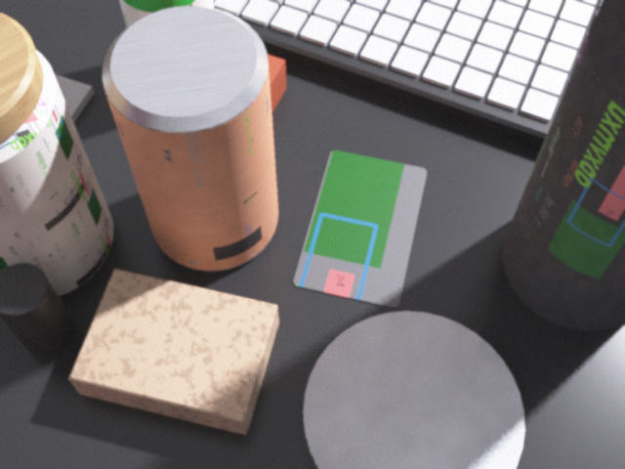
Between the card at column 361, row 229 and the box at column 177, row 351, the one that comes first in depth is the box.
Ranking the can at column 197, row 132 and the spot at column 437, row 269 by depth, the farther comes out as the spot at column 437, row 269.
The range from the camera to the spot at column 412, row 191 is 435 millimeters.
